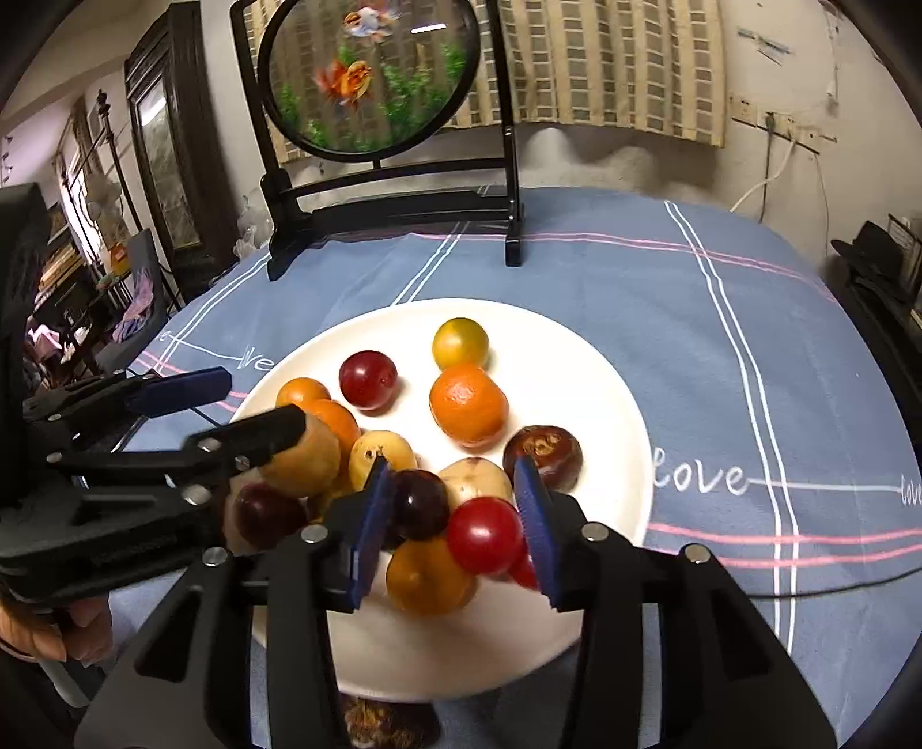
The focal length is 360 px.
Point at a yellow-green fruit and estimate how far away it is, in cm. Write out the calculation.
Position in the image: (460, 344)
Edges: (431, 344), (489, 343)
Size in the image = √((489 − 431)² + (344 − 343)²) = 58 px
Real size ≈ 3.7 cm
Distance = focal length × real size / size in the image = 360 × 3.7 / 58 = 23.0 cm
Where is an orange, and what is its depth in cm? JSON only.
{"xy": [468, 405], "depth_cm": 18.0}
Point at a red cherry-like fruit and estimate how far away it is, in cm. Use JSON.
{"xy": [484, 536], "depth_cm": 12.4}
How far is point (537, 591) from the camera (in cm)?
13.7
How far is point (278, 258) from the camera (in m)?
0.452
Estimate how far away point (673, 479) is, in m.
0.168
